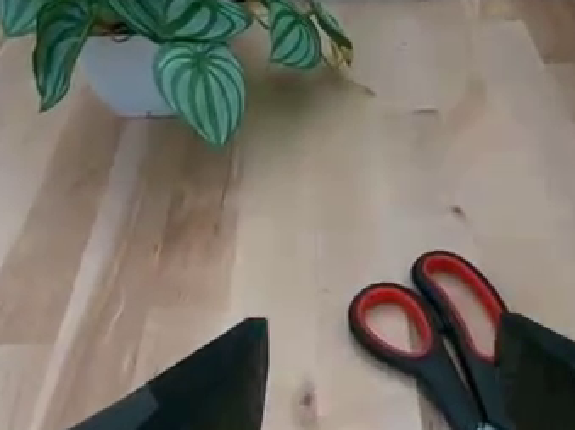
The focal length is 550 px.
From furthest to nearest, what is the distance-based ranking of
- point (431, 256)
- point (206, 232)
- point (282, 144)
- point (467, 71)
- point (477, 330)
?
1. point (467, 71)
2. point (282, 144)
3. point (206, 232)
4. point (431, 256)
5. point (477, 330)

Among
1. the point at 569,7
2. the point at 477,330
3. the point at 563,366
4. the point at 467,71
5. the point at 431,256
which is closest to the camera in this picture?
the point at 563,366

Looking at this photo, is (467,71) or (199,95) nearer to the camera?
(199,95)

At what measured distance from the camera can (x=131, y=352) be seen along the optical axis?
0.276m

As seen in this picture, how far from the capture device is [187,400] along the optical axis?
0.229 ft

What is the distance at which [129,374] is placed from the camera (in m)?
0.268

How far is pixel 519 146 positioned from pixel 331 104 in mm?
133

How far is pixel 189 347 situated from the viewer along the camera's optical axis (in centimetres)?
27.4

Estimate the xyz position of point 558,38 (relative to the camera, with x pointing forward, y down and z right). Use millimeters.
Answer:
(431, -142, 218)

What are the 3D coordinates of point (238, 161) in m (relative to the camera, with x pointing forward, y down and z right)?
(0.365, -0.034, -0.031)

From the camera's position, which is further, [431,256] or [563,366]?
[431,256]

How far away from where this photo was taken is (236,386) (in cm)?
8.1

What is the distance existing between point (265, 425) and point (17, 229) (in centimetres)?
20.1

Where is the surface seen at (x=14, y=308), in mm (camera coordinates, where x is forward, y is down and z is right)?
(302, 51, -145)

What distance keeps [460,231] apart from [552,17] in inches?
10.25

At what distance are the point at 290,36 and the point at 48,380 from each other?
0.242 meters

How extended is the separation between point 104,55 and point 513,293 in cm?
27.9

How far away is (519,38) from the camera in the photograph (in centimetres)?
43.6

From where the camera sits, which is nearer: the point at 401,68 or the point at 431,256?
the point at 431,256

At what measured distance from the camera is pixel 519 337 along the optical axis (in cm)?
9.1

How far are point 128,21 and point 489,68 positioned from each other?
10.20 inches

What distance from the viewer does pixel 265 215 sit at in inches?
12.97

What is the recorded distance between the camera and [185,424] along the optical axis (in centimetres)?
6.4
